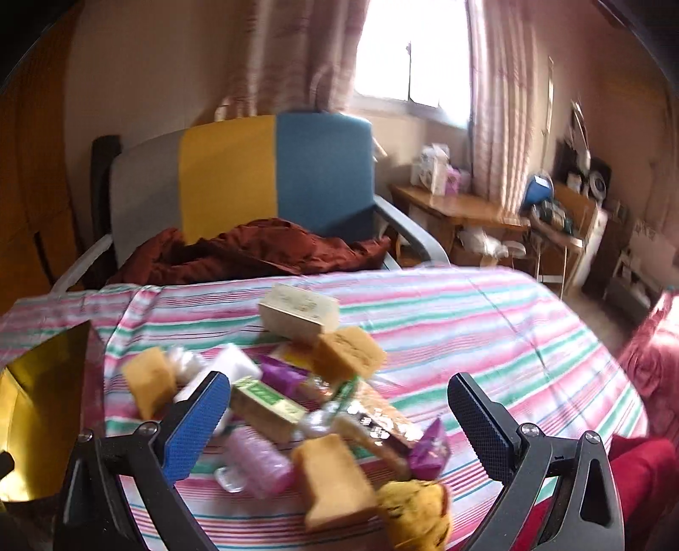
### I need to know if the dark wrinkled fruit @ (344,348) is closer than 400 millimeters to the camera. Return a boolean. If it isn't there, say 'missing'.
missing

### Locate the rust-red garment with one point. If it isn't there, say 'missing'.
(255,250)

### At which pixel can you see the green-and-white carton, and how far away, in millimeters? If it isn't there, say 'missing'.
(267,403), 221 millimeters

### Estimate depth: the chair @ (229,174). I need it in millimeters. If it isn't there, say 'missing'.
roughly 822 millimeters

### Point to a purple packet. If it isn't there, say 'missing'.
(431,449)

